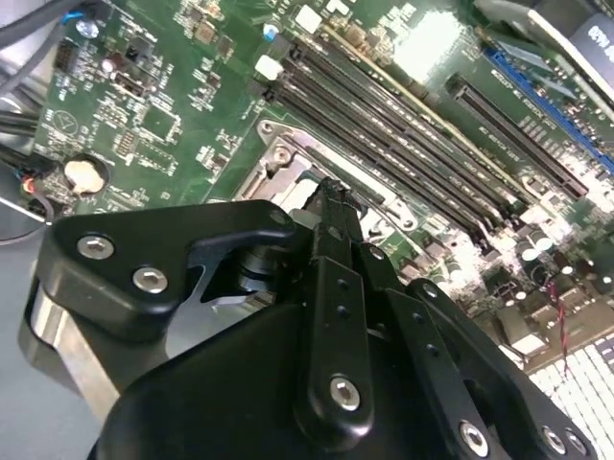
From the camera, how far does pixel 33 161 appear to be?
0.195 m

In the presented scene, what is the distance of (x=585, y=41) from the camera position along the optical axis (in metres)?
0.096

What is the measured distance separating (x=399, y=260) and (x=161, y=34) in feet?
0.561

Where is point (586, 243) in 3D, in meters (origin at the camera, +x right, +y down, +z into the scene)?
(0.162, 0.009, 0.217)

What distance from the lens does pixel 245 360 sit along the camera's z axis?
68 millimetres

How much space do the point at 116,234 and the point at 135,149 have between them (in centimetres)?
13.7

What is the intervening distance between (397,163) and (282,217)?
10.1 centimetres

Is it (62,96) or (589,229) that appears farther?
(589,229)

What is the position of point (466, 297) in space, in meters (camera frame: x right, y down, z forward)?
(0.105, 0.045, 0.246)

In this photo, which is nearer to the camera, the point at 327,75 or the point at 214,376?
the point at 214,376

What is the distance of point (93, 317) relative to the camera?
6.7 cm

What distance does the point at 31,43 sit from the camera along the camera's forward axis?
0.596 feet

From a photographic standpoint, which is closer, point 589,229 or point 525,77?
point 525,77

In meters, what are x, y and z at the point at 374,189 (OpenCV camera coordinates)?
(0.037, -0.021, 0.201)

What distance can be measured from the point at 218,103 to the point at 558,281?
218 mm

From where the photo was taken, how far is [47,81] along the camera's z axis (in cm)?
19.1

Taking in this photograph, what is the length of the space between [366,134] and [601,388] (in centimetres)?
18.0

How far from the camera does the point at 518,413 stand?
3.20 inches

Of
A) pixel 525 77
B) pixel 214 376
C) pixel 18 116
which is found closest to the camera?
pixel 214 376

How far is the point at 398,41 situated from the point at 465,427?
0.490 feet

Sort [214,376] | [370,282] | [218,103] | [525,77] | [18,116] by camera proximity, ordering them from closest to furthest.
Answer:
1. [214,376]
2. [370,282]
3. [525,77]
4. [218,103]
5. [18,116]

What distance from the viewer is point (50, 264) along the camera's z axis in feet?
0.217

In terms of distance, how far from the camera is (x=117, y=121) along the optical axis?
0.188 metres
